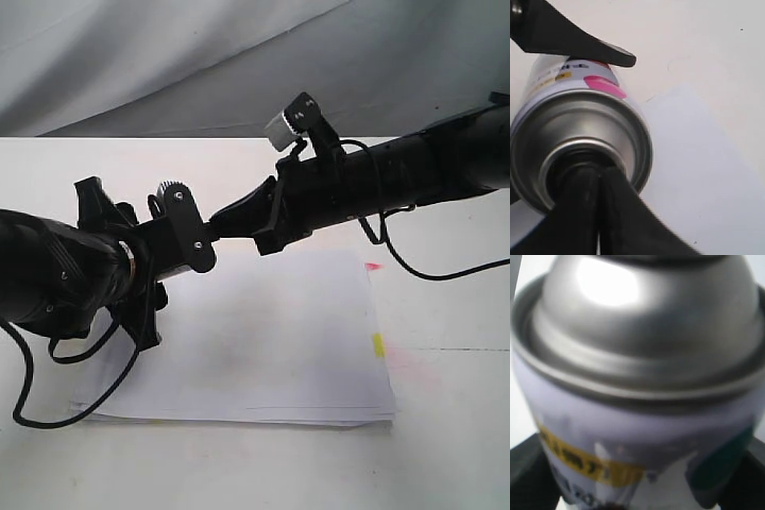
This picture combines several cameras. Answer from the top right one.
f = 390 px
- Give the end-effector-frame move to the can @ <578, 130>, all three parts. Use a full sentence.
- The arm brings its fingertips to the can @ <578, 130> by translating the gripper 0.7 centimeters left, 1.5 centimeters up and 3.0 centimeters forward.
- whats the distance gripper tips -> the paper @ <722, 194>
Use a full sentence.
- The distance from the fingertips to the paper @ <722, 194> is 15.3 centimeters.
